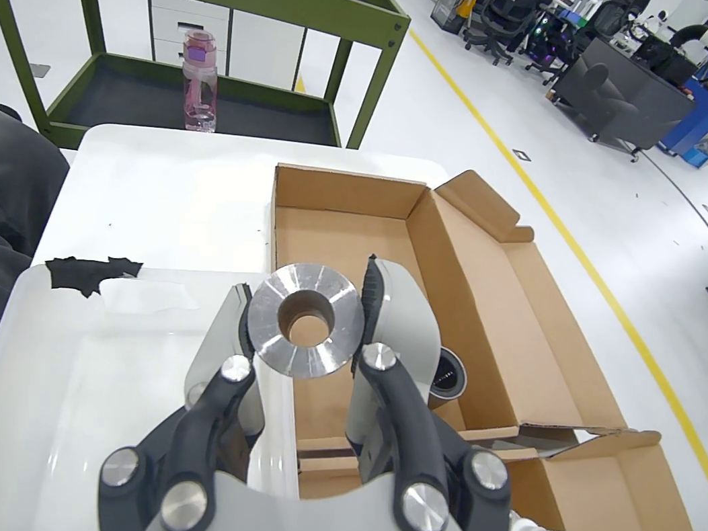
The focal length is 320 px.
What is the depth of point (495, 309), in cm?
37.6
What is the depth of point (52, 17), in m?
1.799
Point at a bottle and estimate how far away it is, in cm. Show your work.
Location: (200, 46)
Endpoints: (183, 80), (216, 80)
Size in the image = 216 - 183 = 33 px
Real size ≈ 7.2 cm
Depth = focal length · real size / size in the image = 320 · 7.2 / 33 = 69.8 cm
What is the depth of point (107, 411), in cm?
27.8
